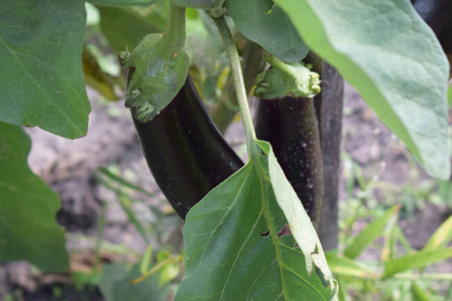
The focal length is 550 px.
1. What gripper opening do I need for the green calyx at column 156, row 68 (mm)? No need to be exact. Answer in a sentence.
A gripper closing on the green calyx at column 156, row 68 needs an opening of about 56 millimeters.
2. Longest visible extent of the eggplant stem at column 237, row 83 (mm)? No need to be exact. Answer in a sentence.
The longest visible dimension of the eggplant stem at column 237, row 83 is 115 millimeters.
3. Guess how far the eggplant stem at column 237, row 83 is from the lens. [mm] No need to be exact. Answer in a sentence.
Measured from the camera, the eggplant stem at column 237, row 83 is 437 millimeters away.
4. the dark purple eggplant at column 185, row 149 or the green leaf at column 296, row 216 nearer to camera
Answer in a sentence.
Between the dark purple eggplant at column 185, row 149 and the green leaf at column 296, row 216, the one closer to the camera is the green leaf.
